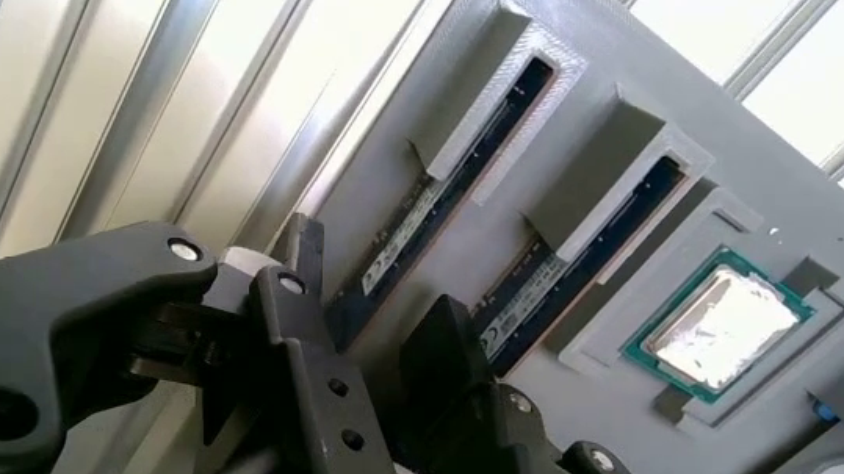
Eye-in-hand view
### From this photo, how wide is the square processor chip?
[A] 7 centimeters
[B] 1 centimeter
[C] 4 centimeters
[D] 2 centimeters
[C]

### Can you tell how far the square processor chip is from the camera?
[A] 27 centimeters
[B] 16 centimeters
[B]

